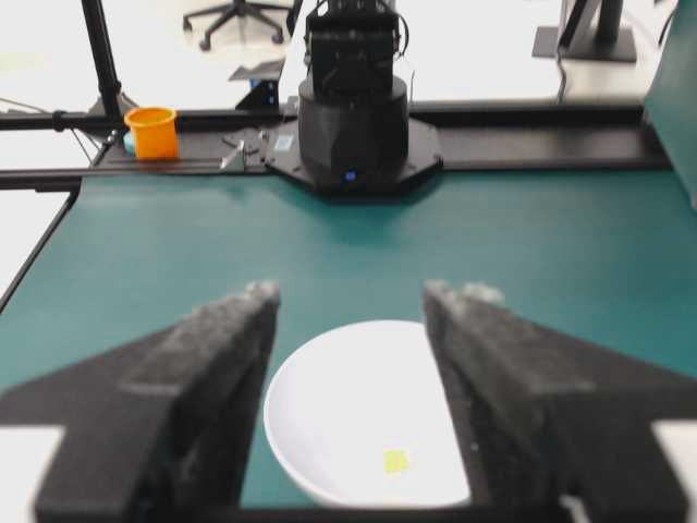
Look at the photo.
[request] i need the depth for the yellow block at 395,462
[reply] I'd say 17.5 inches.
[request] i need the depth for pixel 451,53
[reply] I'd say 47.1 inches.
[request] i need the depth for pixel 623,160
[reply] I'd say 32.5 inches.
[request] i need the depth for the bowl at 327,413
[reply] I'd say 18.1 inches.
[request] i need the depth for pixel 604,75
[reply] I'd say 43.2 inches.
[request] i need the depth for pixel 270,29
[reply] I'd say 143.1 inches.
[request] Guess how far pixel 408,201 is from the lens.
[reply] 29.8 inches or so.
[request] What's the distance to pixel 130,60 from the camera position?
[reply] 121.8 inches.
